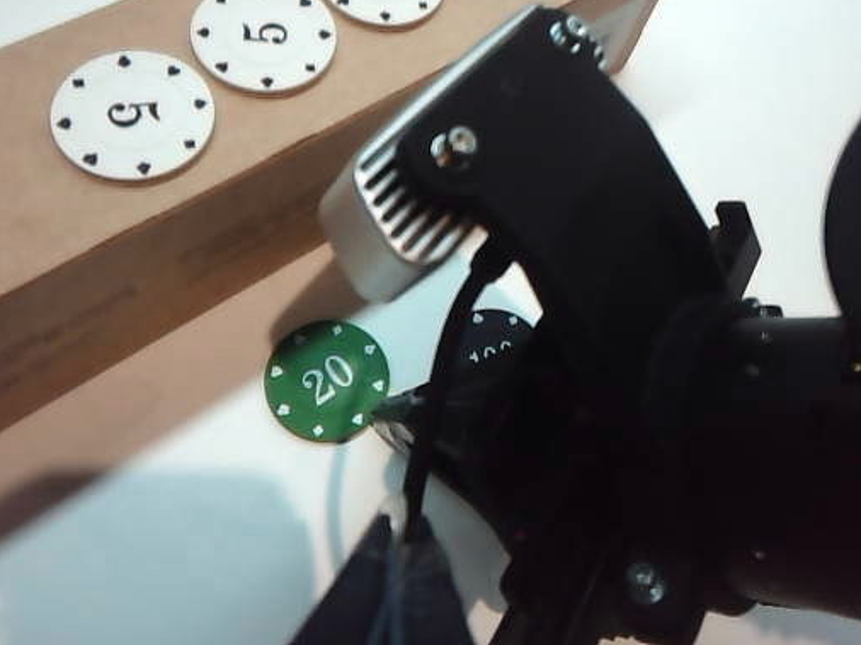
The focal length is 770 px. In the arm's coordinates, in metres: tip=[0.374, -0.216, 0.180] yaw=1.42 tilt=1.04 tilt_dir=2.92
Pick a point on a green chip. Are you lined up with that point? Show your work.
Green chip: at (325, 376)
Where the gripper would land if lowered vertically: (376, 626)
Offset right in the image ~ -0.022 m
Offset up in the image ~ 0.069 m
Image right, in the arm's axes = (cos(yaw), sin(yaw)) = (cos(1.42), sin(1.42)) = (0.150, 0.989)
Image up, in the arm's axes = (-sin(yaw), cos(yaw)) = (-0.989, 0.150)
Move = offset right * image right + offset up * image up = -0.022 * (0.150, 0.989) + 0.069 * (-0.989, 0.150) = (-0.072, -0.011) m
Goal = tip + move = (0.374, -0.216) + (-0.072, -0.011) = (0.302, -0.227) m
Length of the move = sqrt((-0.072)**2 + (-0.011)**2) = 0.073 m
Lined up (within 0.02 m)? 0.073 >= 0.02, so no
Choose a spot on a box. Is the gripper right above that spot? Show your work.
Box: at (57, 269)
Where the gripper would land if lowered vertically: (376, 626)
Offset right in the image ~ -0.080 m
Offset up in the image ~ 0.067 m
Image right, in the arm's axes = (cos(yaw), sin(yaw)) = (cos(1.42), sin(1.42)) = (0.150, 0.989)
Image up, in the arm's axes = (-sin(yaw), cos(yaw)) = (-0.989, 0.150)
Move = offset right * image right + offset up * image up = -0.080 * (0.150, 0.989) + 0.067 * (-0.989, 0.150) = (-0.078, -0.069) m
Goal = tip + move = (0.374, -0.216) + (-0.078, -0.069) = (0.296, -0.285) m
Length of the move = sqrt((-0.078)**2 + (-0.069)**2) = 0.104 m
Lined up (within 0.02 m)? 0.104 >= 0.02, so no
